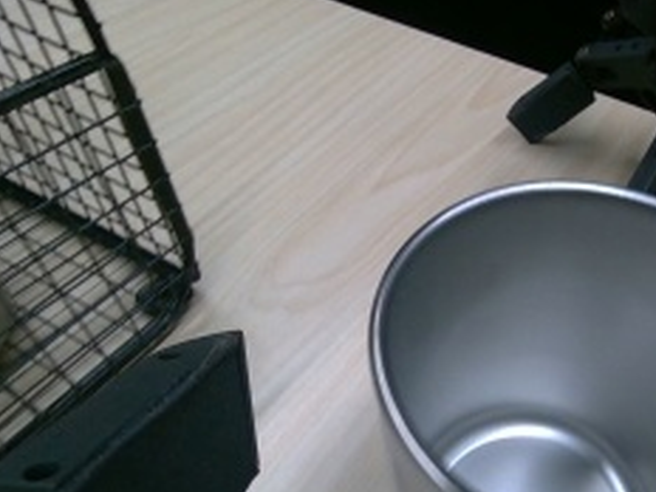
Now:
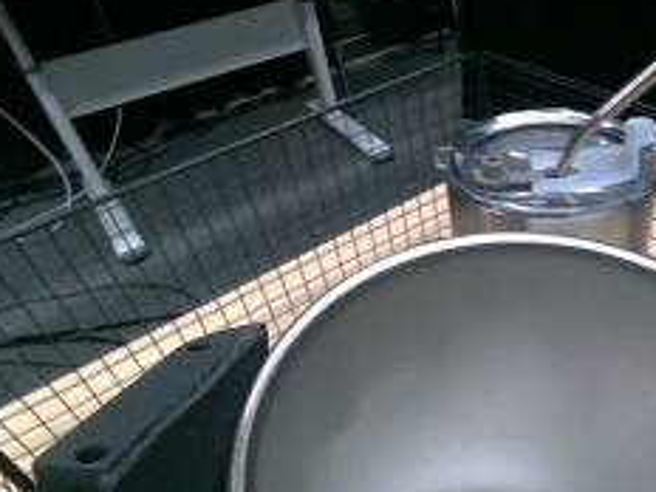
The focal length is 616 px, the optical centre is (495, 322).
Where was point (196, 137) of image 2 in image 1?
out of view
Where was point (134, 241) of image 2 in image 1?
out of view
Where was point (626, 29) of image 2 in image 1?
out of view
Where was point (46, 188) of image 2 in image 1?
out of view
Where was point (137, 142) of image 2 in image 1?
out of view
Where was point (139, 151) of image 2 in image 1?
out of view
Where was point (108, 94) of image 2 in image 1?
out of view
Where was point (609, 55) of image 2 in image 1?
out of view
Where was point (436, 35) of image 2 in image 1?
out of view
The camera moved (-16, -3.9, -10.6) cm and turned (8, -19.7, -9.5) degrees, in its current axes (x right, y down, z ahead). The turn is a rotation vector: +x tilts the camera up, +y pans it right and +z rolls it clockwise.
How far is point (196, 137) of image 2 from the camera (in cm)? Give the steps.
Match in image 1: out of view, so can't triangulate
Depth: about 199.0 cm
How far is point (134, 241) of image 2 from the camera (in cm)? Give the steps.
Match in image 1: out of view, so can't triangulate
Depth: about 153.8 cm
